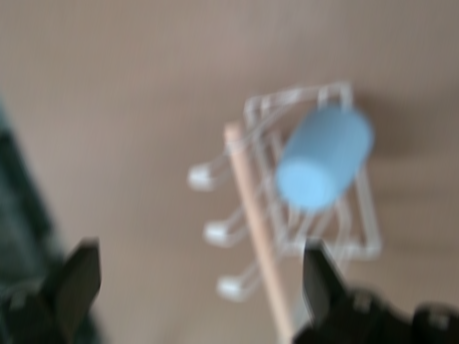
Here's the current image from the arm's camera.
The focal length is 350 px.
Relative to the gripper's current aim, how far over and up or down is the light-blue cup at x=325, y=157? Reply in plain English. 9.5cm right and 3.1cm up, then it's aligned.
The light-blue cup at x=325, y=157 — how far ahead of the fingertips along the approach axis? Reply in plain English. Looks like 12.6cm.
